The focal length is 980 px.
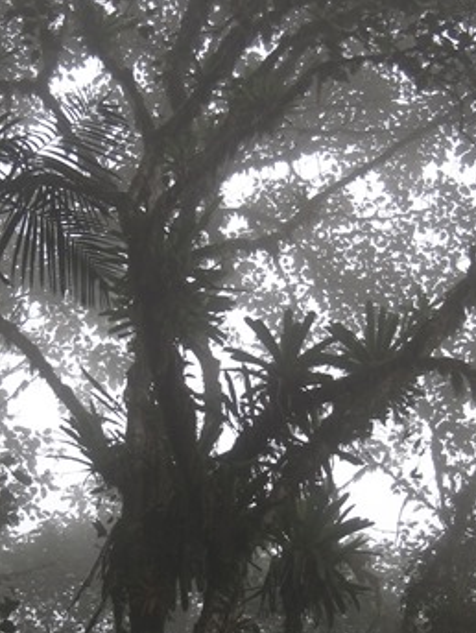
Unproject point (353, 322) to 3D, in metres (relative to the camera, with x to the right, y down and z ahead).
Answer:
(1.81, 0.09, 15.36)

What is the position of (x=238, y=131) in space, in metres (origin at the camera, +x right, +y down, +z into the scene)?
(0.01, -1.82, 9.68)

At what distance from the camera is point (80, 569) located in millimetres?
18125

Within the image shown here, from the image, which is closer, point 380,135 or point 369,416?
point 369,416

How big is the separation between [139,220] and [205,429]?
1894mm

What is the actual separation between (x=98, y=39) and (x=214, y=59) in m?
1.26

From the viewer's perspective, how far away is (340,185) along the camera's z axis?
1089 cm

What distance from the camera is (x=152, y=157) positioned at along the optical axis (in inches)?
374

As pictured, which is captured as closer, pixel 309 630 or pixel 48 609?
pixel 309 630

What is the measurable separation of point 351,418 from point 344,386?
0.94ft

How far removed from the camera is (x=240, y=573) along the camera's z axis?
8.01 m

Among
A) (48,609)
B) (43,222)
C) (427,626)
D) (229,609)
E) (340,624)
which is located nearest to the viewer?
(43,222)

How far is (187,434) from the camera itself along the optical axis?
8.34 m

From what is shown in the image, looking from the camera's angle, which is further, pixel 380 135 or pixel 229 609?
pixel 380 135

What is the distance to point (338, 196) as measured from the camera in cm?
1608

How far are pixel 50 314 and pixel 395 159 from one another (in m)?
6.98

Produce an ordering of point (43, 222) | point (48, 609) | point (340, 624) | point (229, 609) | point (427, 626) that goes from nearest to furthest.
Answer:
point (43, 222)
point (229, 609)
point (427, 626)
point (340, 624)
point (48, 609)

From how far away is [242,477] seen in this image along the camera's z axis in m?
8.28

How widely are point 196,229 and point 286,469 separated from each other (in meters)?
2.19

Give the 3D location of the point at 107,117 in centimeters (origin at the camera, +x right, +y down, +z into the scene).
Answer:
(-91, -139, 690)

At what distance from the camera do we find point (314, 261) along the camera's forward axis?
15936mm

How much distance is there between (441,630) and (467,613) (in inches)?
13.7

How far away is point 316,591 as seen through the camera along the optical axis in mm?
8236
